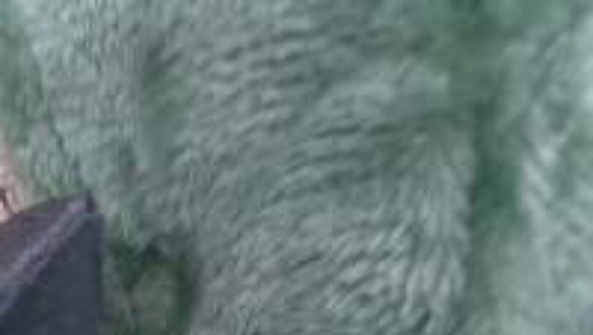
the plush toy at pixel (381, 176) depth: 0.087 metres.
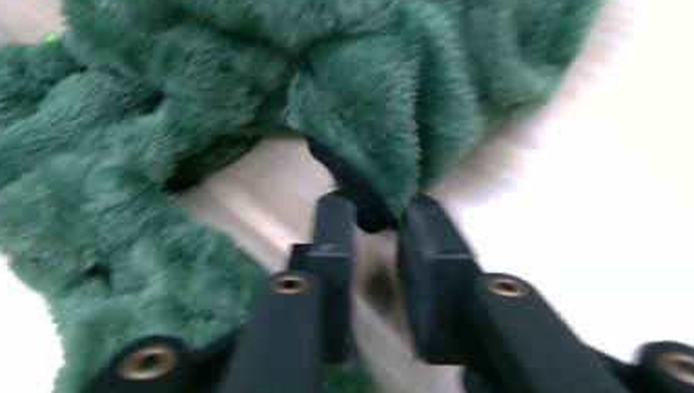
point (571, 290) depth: 0.111 metres.
